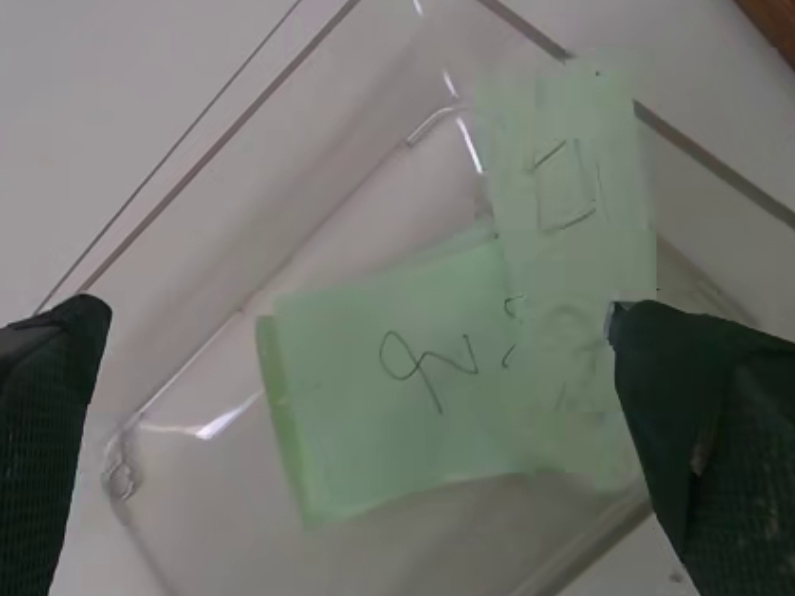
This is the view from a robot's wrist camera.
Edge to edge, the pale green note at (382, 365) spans 5.4 centimetres.
